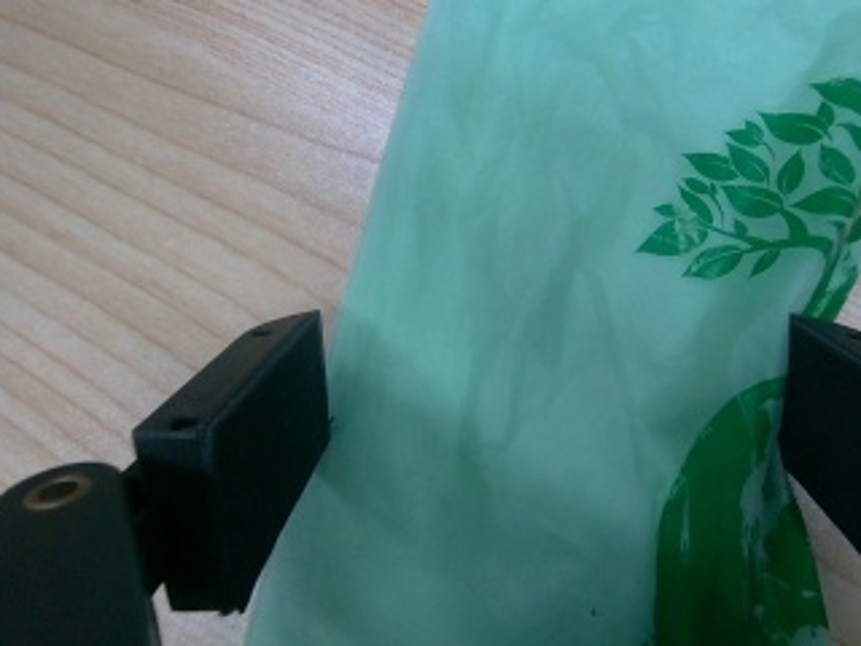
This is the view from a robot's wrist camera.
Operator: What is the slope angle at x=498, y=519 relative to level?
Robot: 4 deg
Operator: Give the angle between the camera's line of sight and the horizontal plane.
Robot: 75 deg
